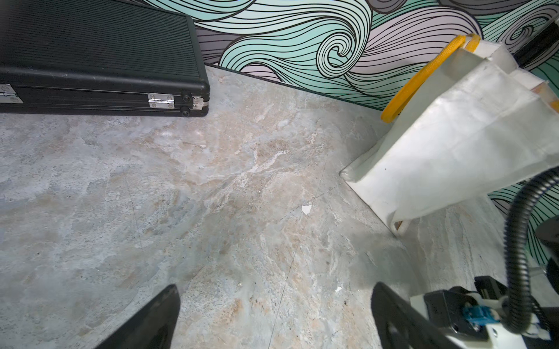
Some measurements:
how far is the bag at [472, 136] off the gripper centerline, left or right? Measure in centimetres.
Right: 24.9 cm.

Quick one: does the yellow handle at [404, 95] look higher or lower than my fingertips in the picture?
Higher.

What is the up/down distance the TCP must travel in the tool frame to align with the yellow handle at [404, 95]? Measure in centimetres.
Up: 5.8 cm.

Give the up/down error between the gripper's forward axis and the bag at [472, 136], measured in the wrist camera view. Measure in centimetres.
Up: 2.1 cm.

